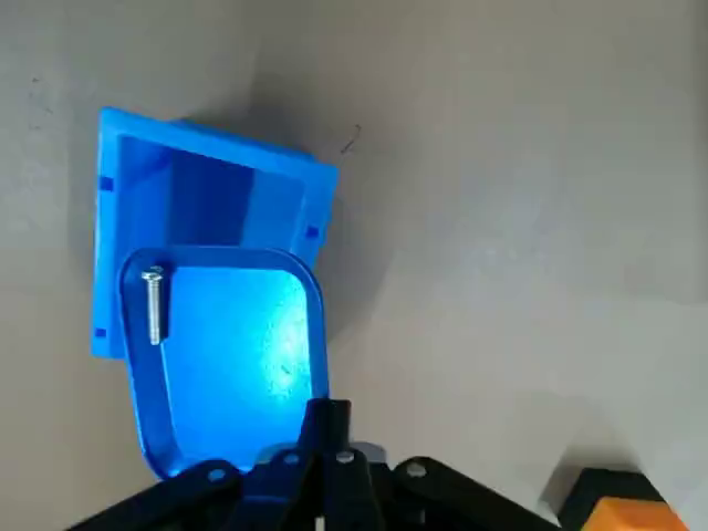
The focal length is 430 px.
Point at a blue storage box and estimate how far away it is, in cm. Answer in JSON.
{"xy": [180, 183], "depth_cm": 27.4}
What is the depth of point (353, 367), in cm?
35.5
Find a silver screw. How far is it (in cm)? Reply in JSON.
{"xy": [153, 277], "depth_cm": 16.8}
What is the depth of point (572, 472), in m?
0.423
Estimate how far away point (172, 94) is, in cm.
26.1
